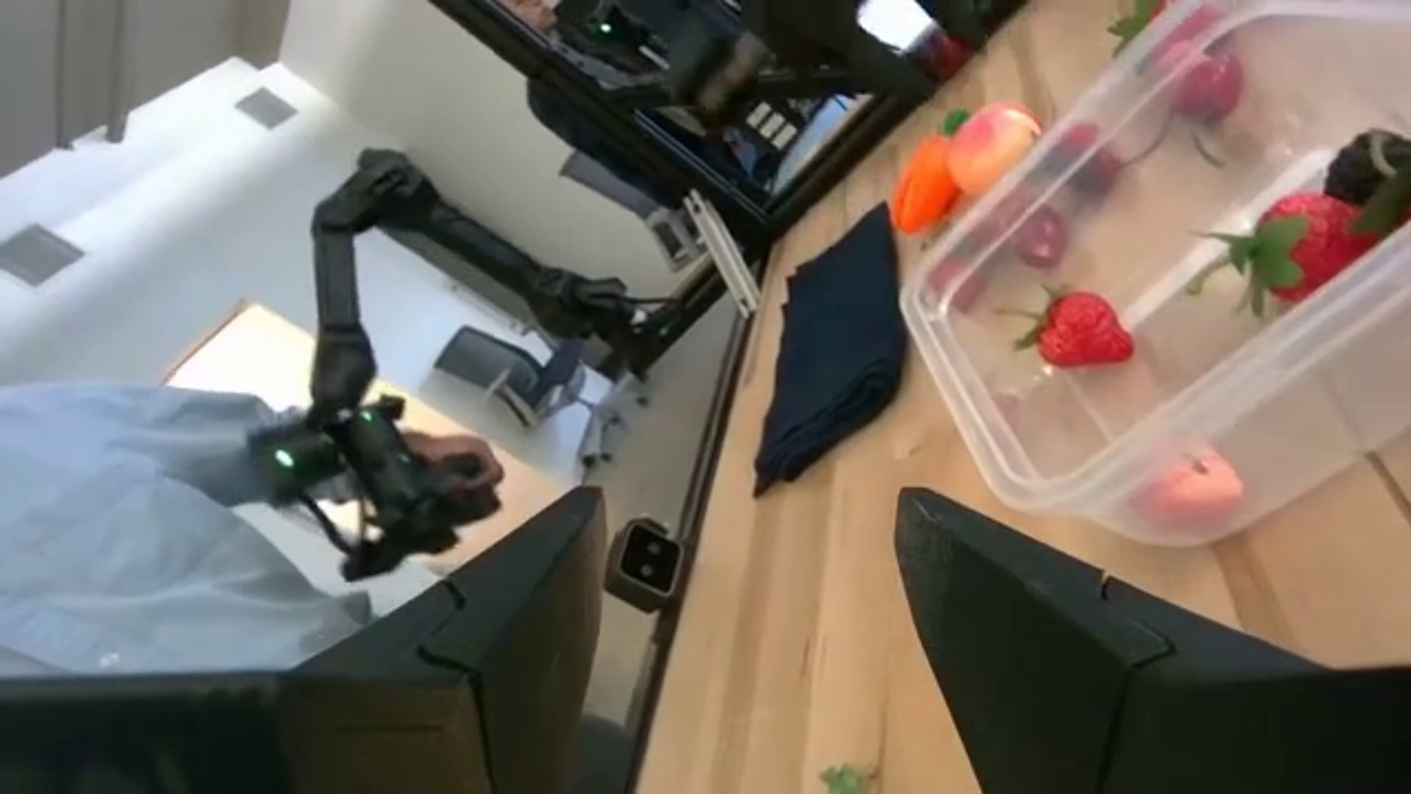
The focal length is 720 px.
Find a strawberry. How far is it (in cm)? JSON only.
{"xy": [1081, 334], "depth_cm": 28.0}
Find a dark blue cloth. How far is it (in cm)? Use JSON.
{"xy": [845, 329], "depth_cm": 49.2}
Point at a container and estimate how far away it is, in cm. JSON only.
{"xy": [1173, 442], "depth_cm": 17.7}
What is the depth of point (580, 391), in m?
5.054
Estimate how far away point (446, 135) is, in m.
4.165
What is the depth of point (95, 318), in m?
3.502
